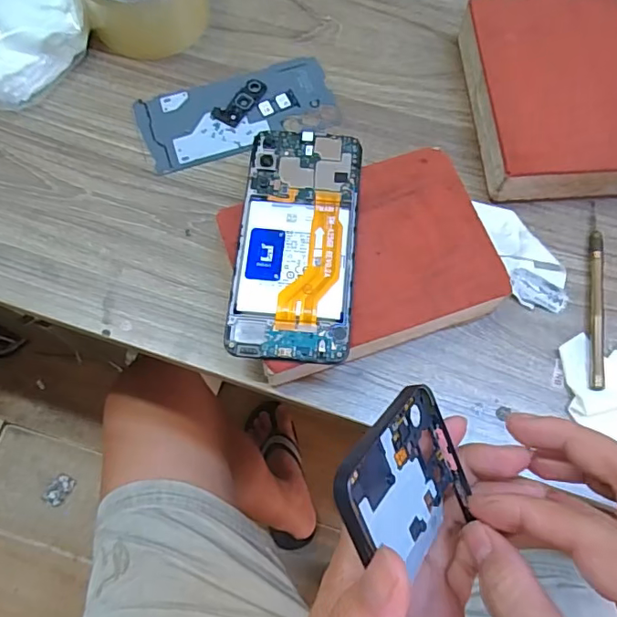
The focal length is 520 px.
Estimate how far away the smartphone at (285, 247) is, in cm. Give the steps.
Edges: (304, 131), (285, 360)
True size across the line of sight ≈ 14.4 cm
Size in the image = √((304 - 285)² + (360 - 131)²) = 230 px
Distance from the camera = focal length · true size / size in the image = 520 · 14.4 / 230 = 32.6 cm
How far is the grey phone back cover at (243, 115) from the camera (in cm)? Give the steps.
Edges: (142, 140), (331, 91)
True size across the line of sight ≈ 15.4 cm
Size in the image = √((331 - 142)² + (140 - 91)²) = 195 px
Distance from the camera = focal length · true size / size in the image = 520 · 15.4 / 195 = 41.1 cm
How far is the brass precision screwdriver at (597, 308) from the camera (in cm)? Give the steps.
Edges: (594, 203), (593, 390)
True size across the line of sight ≈ 12.8 cm
Size in the image = √((594 - 593)² + (390 - 203)²) = 187 px
Distance from the camera = focal length · true size / size in the image = 520 · 12.8 / 187 = 35.6 cm
